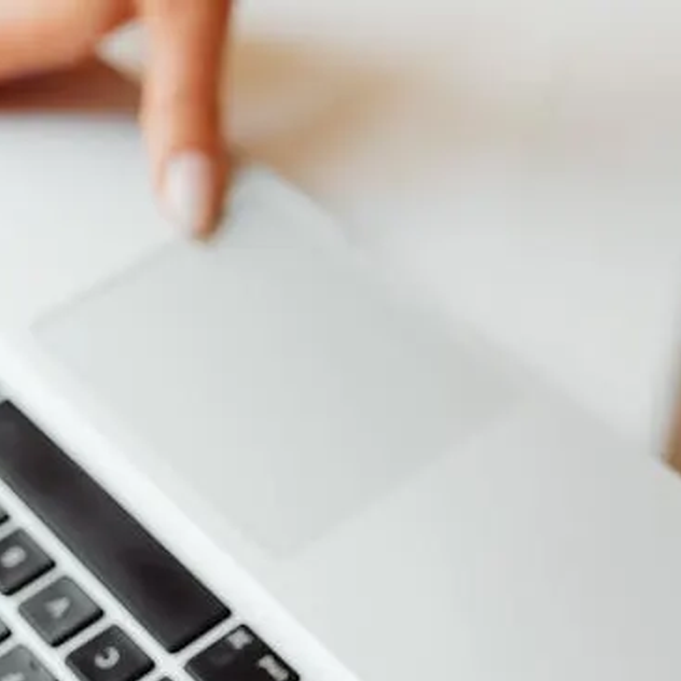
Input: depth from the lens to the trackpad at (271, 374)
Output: 65.2 cm
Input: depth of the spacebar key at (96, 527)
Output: 62.3 cm
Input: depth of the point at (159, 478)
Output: 63.4 cm
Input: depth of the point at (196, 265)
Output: 68.4 cm
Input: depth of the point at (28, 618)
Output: 60.7 cm
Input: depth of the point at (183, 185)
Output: 68.8 cm
